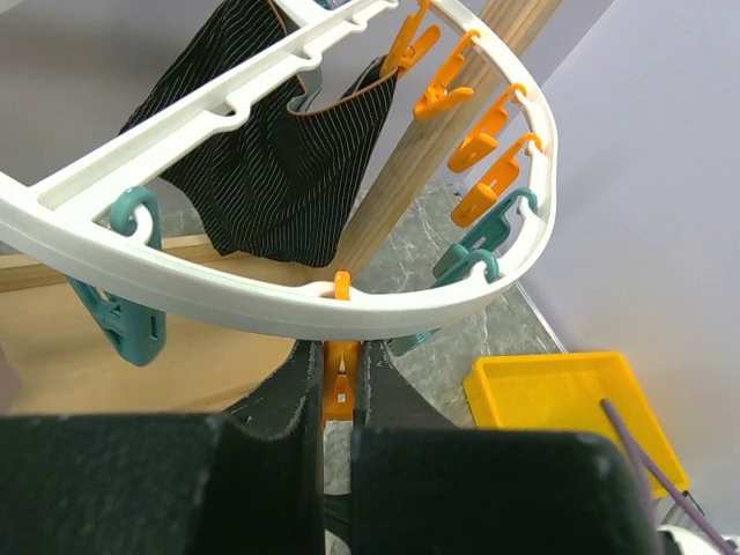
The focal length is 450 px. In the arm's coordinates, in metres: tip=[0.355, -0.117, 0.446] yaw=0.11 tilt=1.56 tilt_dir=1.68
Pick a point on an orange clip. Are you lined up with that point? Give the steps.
Orange clip: at (502, 174)
Where the gripper would land if lowered vertically: (184, 535)
Offset right in the picture ≈ 0.086 m
Offset up in the picture ≈ 0.127 m
Picture right, in the arm's axes = (cos(yaw), sin(yaw)) = (cos(0.11), sin(0.11)) = (0.994, 0.110)
Picture up, in the arm's axes = (-sin(yaw), cos(yaw)) = (-0.110, 0.994)
Move = offset right * picture right + offset up * picture up = 0.086 * (0.994, 0.110) + 0.127 * (-0.110, 0.994) = (0.072, 0.136) m
Goal = tip + move = (0.355, -0.117) + (0.072, 0.136) = (0.427, 0.019) m
Length of the move = sqrt(0.072^2 + 0.136^2) = 0.154 m
Lined up (within 0.02 m)? 0.154 >= 0.02, so no
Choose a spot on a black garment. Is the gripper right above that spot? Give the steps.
Black garment: at (271, 185)
Where the gripper would land if lowered vertically: (184, 535)
Offset right in the picture ≈ -0.017 m (as if seen from straight overhead; perspective puts the point's pixel right of the landing spot)
Offset up in the picture ≈ 0.274 m
Picture right, in the arm's axes = (cos(yaw), sin(yaw)) = (cos(0.11), sin(0.11)) = (0.994, 0.110)
Picture up, in the arm's axes = (-sin(yaw), cos(yaw)) = (-0.110, 0.994)
Move = offset right * picture right + offset up * picture up = -0.017 * (0.994, 0.110) + 0.274 * (-0.110, 0.994) = (-0.047, 0.270) m
Goal = tip + move = (0.355, -0.117) + (-0.047, 0.270) = (0.308, 0.153) m
Length of the move = sqrt((-0.047)^2 + 0.270^2) = 0.274 m
Lined up (within 0.02 m)? 0.274 >= 0.02, so no
